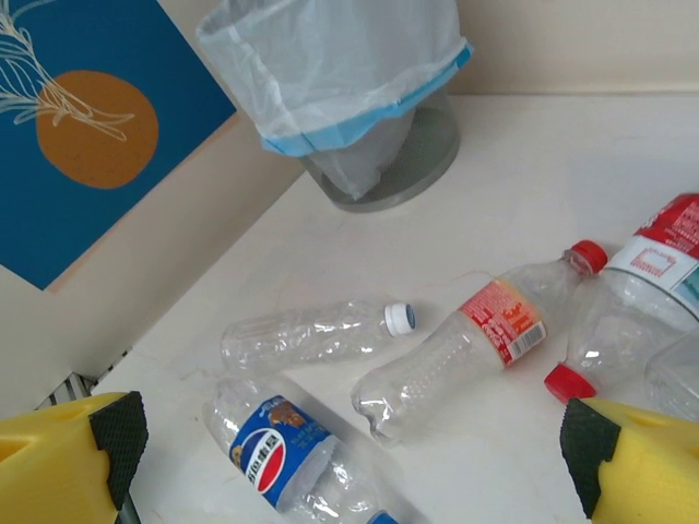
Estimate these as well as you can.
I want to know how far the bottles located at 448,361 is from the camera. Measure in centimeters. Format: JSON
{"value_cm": 33.8}
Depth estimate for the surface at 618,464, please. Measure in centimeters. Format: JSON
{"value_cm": 7.6}
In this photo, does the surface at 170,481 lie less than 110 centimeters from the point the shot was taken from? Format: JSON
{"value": true}
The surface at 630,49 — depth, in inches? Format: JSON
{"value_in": 19.4}
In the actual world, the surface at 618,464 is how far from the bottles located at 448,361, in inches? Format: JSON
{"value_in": 10.5}
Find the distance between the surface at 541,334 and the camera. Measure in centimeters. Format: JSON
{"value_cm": 33.4}
